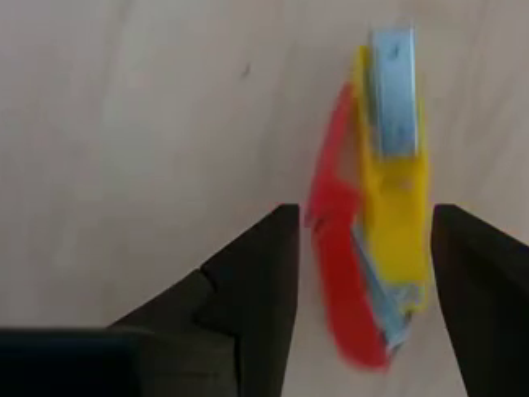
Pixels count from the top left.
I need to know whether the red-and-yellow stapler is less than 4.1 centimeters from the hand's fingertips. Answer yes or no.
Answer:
yes
